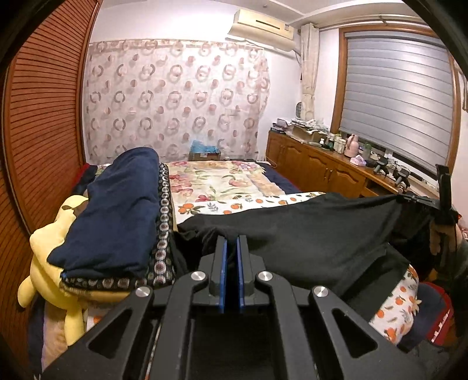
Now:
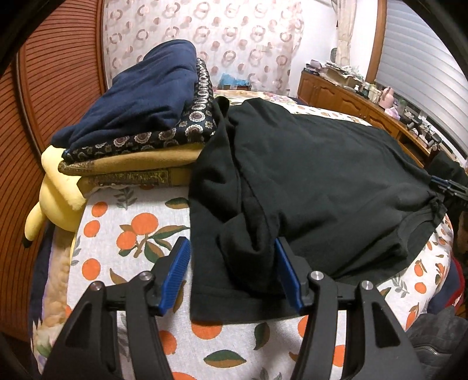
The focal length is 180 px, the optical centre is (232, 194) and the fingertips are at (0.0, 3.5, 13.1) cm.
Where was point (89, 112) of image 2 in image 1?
[73, 234]
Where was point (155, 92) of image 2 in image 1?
[125, 243]
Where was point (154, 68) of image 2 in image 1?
[121, 194]
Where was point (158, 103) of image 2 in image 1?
[130, 259]
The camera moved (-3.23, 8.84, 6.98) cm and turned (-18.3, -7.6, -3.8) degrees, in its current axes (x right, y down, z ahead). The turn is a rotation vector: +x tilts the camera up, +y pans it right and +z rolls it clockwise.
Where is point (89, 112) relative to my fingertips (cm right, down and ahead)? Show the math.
Same point in image 1: (73, 234)
Lens distortion: too large to triangulate
Estimated depth ≈ 16.4 cm
Right of the camera ≈ -19.2 cm
Down from the camera ≈ -10.9 cm
From the fingertips = (right, down, depth) − fingertips = (-19.2, -10.9, 16.4) − (0.0, 3.5, 13.1) = (-19.2, -14.4, 3.3) cm
Is that point where the fingertips would close? no
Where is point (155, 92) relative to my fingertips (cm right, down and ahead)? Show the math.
Same point in image 1: (125, 243)
Lens distortion: too large to triangulate
Estimated depth ≈ 15.1 cm
Right of the camera ≈ -7.9 cm
Down from the camera ≈ -10.4 cm
From the fingertips = (right, down, depth) − fingertips = (-7.9, -10.4, 15.1) − (0.0, 3.5, 13.1) = (-7.9, -13.9, 2.0) cm
Is that point where the fingertips would close? no
